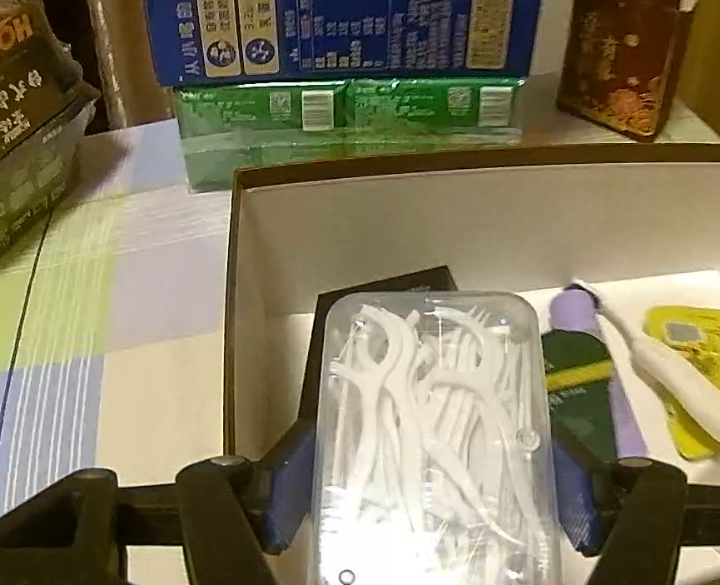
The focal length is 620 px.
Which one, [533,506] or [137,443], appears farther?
[137,443]

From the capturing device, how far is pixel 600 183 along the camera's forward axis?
34.7 centimetres

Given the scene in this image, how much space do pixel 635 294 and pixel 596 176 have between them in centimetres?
10.7

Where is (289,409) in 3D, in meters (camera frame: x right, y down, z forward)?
(-0.041, 0.067, 0.352)

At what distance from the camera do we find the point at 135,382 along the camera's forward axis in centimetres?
36.8

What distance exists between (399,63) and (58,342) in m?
0.308

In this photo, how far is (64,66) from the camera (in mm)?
427

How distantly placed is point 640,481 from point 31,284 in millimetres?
451

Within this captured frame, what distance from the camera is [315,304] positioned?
1.295 ft

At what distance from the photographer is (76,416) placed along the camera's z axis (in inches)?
13.77

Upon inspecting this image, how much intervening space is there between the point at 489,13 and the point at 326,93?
12.9 cm

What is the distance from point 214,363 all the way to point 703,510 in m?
0.329

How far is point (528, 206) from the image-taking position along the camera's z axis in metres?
0.355

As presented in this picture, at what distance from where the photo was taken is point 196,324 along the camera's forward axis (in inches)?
15.77

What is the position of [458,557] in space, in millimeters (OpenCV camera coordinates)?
(17, 50, 107)

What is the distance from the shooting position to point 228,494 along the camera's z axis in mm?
91

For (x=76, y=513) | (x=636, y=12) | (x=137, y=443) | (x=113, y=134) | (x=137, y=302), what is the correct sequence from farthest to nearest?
(x=113, y=134) > (x=636, y=12) > (x=137, y=302) > (x=137, y=443) > (x=76, y=513)

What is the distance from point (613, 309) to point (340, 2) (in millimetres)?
279

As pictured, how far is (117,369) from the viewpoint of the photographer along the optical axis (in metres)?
0.375

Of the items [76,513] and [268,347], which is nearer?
[76,513]

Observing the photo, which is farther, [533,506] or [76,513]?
[533,506]

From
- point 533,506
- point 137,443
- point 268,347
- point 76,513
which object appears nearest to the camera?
point 76,513

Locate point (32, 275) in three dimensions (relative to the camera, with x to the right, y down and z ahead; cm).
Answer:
(-25.6, -1.2, 43.5)
